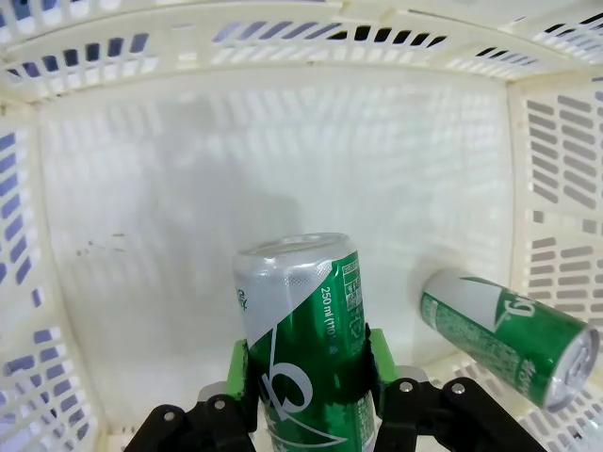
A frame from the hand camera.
Please report the distance between the lens and the spot at (351, 420). Tell me briefly.
Answer:
The depth is 11.0 cm.
which of the green can seen at (301, 310) and the spot at (531, 91) does the camera see from farther away
Tell me briefly.
Answer:
The spot at (531, 91), I'd say.
how far is it the green can seen at (301, 310) to the spot at (422, 239)
Tell me briefly.
Answer:
I get 16.1 cm.
Please compare the spot at (155, 100) and the spot at (439, 219) and say which is nearer to the camera. Tell me briefly.
Answer:
I'd say the spot at (155, 100).
what depth is the spot at (422, 239) at
Tell me briefly.
Answer:
23.9 cm or so.
Quick one: depth of the spot at (456, 284)? Tell me briefly.
Answer:
Somewhere near 21.9 cm.
What's the distance from my viewpoint to the spot at (448, 301)? Tell me briefly.
Answer:
21.5 cm from the camera.
